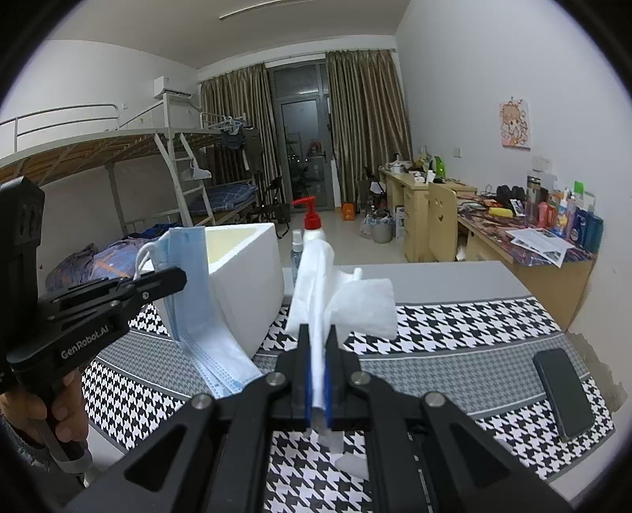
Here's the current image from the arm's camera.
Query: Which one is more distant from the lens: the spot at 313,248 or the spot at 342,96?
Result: The spot at 342,96
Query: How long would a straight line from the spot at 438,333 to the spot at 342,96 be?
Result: 357.4 centimeters
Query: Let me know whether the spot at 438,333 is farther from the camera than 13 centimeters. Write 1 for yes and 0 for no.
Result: 1
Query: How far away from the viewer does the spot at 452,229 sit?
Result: 92.4 centimeters
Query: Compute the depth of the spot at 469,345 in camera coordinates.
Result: 28.9 centimeters
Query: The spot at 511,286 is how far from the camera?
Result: 39.1 centimeters
